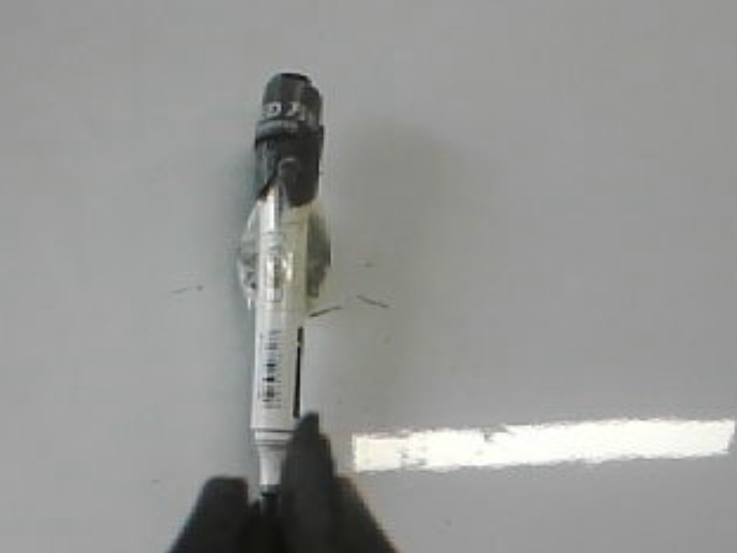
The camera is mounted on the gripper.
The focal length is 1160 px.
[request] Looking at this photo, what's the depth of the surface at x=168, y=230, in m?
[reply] 0.378
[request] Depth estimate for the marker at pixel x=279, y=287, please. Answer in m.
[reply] 0.353
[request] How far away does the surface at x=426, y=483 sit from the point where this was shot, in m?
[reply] 0.365
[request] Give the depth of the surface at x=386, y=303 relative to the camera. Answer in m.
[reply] 0.377
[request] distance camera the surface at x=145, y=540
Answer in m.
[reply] 0.354
